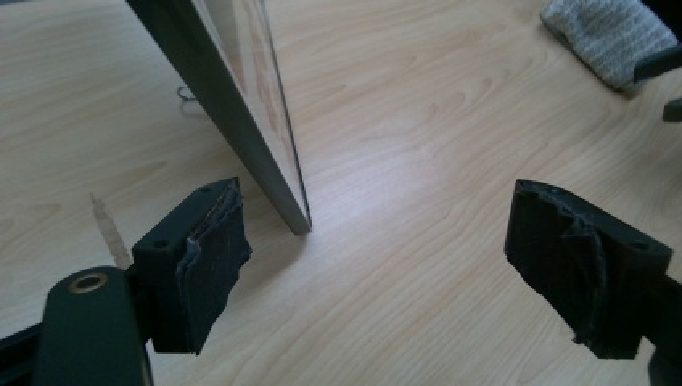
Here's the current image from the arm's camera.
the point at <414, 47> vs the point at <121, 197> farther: the point at <414, 47>
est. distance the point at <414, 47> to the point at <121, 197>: 32.1 cm
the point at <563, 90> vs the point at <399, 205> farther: the point at <563, 90>
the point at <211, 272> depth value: 7.9 cm
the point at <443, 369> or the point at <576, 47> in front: the point at <443, 369>
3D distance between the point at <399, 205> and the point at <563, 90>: 28.4 cm
